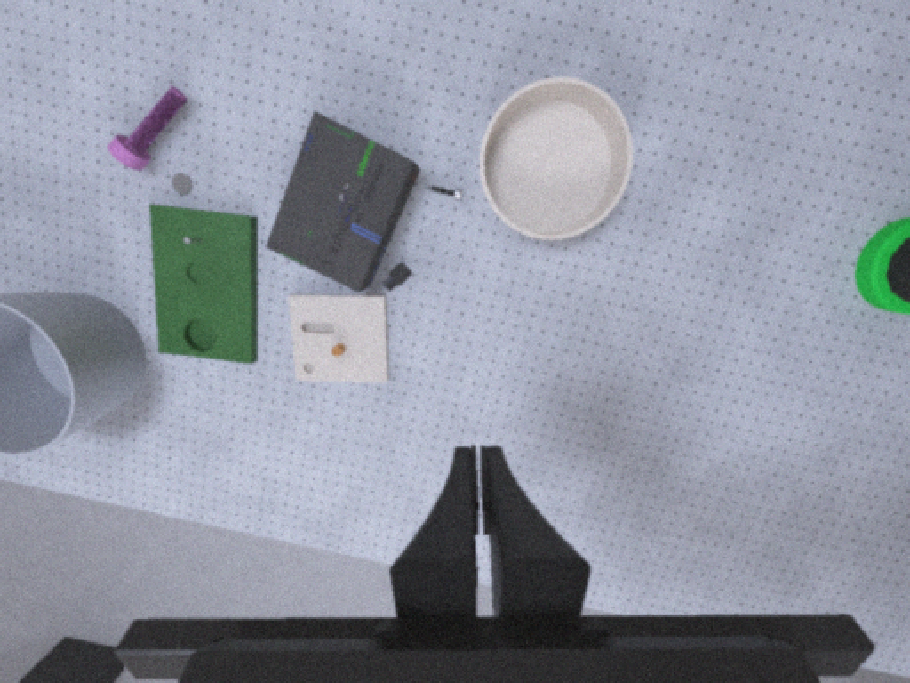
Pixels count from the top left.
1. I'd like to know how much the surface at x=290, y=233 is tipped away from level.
0 degrees
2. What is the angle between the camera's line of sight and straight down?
14 degrees
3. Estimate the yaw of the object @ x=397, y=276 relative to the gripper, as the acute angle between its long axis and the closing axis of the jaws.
42 degrees
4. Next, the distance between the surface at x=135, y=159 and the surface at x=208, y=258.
0.105 m
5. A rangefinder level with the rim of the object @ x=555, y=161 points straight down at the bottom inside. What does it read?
0.039 m
